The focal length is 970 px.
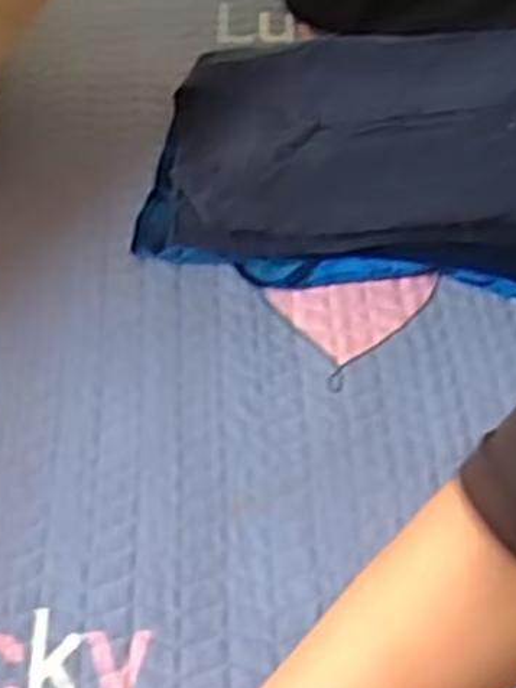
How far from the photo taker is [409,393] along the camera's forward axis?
765 mm

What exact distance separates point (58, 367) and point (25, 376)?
0.027 metres

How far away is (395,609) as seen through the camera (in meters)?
0.397

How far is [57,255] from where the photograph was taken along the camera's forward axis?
84.9cm

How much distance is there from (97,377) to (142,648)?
0.229 metres

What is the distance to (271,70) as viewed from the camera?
91.2 cm

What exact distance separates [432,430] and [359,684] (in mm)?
363

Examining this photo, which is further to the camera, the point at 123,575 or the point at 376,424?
the point at 376,424

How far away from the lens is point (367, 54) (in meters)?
0.910

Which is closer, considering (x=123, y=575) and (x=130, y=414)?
(x=123, y=575)

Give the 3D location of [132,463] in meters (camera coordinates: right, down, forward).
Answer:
(-0.093, 0.089, 0.717)

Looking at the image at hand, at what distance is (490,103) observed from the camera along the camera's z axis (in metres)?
0.839

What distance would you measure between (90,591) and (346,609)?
0.938 ft

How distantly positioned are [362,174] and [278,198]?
0.239 feet

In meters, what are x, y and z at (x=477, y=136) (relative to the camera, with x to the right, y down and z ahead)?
(0.183, -0.171, 0.820)

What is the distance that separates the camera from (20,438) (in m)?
0.724

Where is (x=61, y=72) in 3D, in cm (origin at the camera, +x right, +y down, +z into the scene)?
(-18.4, -25.2, 93.0)

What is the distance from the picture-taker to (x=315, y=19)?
108.7 cm

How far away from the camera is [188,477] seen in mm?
712

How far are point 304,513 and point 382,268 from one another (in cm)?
24.8
